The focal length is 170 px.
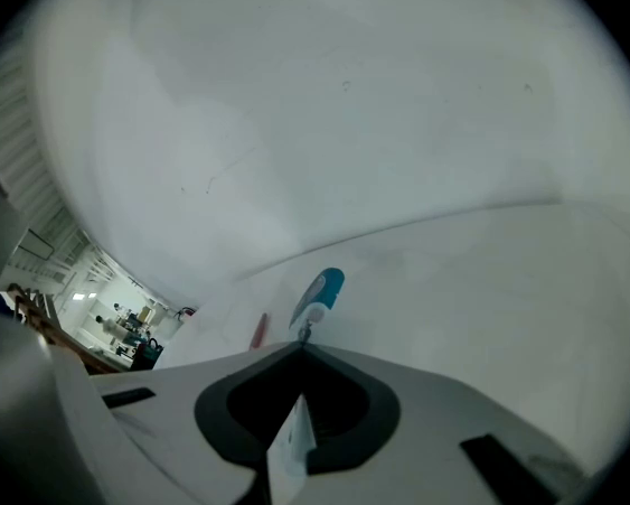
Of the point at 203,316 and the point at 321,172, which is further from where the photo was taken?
the point at 203,316

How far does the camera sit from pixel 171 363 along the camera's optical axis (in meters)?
0.273

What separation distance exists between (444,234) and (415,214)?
0.042m

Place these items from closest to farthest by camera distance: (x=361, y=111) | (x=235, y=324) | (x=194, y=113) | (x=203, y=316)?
1. (x=361, y=111)
2. (x=194, y=113)
3. (x=235, y=324)
4. (x=203, y=316)

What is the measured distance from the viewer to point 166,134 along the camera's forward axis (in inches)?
6.98

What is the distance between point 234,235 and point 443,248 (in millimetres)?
329

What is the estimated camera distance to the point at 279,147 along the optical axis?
6.94 inches

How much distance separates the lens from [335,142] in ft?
0.525

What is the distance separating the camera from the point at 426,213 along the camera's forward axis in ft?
0.597

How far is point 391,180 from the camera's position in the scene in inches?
6.76

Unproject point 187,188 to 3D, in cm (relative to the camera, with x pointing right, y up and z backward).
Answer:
(-23.1, 11.8, -25.0)

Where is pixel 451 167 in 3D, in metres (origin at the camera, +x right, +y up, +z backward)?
(0.142, 0.088, -0.139)

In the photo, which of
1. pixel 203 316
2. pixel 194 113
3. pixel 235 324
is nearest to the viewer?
pixel 194 113

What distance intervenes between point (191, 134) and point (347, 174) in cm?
22.4

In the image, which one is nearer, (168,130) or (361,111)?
(361,111)

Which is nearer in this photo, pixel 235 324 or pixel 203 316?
pixel 235 324

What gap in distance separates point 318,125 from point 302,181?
0.224ft

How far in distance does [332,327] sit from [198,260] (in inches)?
17.31

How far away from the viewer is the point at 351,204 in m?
0.205

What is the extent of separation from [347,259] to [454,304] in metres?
0.130

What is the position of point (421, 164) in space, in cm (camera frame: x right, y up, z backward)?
(11.1, 9.1, -14.9)

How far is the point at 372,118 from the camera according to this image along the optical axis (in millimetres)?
134

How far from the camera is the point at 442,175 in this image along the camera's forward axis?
14.8 centimetres
